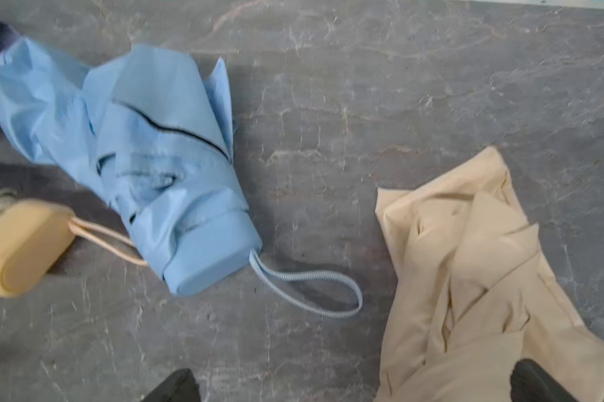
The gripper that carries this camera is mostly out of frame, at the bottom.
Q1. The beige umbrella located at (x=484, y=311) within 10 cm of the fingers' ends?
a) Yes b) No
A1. a)

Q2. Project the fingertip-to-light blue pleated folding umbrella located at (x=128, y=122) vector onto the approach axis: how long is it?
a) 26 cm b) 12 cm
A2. b)

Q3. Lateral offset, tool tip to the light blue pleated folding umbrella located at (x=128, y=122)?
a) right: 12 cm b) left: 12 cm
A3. b)

